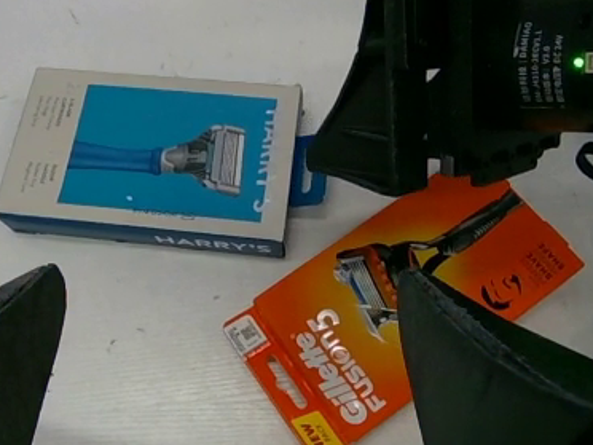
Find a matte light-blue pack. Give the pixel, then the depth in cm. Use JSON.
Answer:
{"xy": [153, 160], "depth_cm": 40.8}

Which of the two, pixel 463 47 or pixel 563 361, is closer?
pixel 563 361

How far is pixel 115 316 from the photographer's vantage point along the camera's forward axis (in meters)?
0.40

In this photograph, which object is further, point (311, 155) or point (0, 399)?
point (311, 155)

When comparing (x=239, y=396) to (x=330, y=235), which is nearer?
(x=239, y=396)

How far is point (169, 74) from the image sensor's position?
1.530ft

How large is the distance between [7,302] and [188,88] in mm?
333

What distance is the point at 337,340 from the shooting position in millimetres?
372

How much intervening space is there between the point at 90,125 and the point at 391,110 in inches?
9.53

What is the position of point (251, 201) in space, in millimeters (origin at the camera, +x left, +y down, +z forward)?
(29, -13, 395)

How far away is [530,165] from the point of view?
287 mm

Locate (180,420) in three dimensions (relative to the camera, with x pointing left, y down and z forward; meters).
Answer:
(0.070, 0.120, 0.379)

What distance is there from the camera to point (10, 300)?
11.4cm

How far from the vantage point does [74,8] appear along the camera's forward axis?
488mm

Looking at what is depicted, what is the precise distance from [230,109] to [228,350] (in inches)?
6.25

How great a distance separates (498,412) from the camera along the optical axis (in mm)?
94

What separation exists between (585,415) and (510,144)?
216mm

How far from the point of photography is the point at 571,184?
1.410 feet
